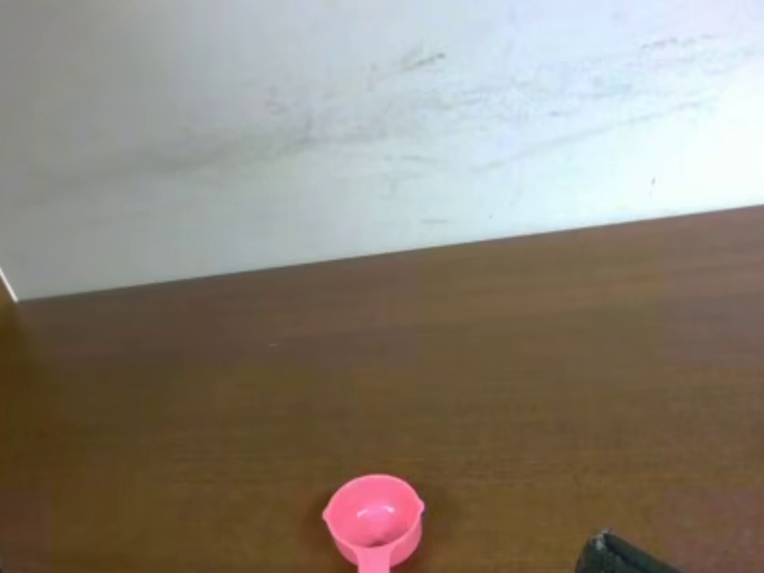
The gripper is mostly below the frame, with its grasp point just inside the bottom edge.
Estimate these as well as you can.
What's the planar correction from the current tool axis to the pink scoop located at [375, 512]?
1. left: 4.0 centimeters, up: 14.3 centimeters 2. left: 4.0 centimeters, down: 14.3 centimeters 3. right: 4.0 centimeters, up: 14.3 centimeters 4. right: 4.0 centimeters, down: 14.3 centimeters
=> 4
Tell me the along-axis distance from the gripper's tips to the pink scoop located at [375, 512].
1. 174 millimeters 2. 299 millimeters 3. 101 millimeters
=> 1
